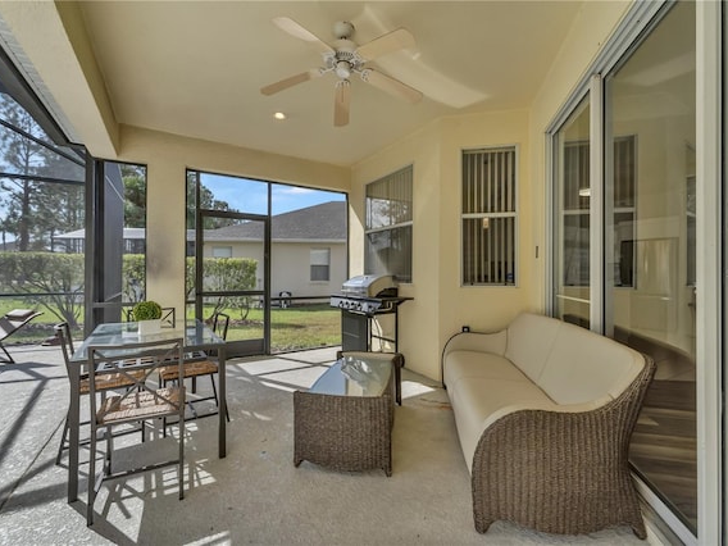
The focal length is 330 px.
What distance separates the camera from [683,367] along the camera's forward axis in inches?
59.8

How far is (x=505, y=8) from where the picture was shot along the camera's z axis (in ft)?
7.16

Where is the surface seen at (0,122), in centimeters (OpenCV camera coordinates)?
(-437, -181, 391)

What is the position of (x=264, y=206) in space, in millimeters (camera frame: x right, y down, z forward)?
(-1470, -979, 4843)

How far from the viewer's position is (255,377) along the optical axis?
388 cm

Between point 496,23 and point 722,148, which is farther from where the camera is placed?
point 496,23

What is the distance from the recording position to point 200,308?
4.39m

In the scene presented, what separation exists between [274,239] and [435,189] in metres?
2.68

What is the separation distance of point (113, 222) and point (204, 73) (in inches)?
91.5

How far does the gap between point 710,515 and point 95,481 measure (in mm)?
2858

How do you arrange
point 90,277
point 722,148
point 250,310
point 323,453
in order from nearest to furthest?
point 722,148, point 323,453, point 90,277, point 250,310

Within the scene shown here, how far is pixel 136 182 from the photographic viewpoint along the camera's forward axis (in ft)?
13.4

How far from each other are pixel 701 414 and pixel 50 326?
272 inches

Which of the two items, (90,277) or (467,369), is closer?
(467,369)

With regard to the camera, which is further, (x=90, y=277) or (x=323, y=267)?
(x=323, y=267)

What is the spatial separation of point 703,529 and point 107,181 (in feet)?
18.4

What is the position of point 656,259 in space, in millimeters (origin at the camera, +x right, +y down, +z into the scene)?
(1554, -72, 1756)

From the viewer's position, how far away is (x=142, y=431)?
92.4 inches

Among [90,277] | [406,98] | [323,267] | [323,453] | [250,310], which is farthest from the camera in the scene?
[323,267]

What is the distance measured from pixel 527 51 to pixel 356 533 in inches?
137

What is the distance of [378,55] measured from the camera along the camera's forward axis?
2158mm

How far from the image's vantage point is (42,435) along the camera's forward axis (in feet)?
8.06

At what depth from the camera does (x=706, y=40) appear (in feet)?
4.24
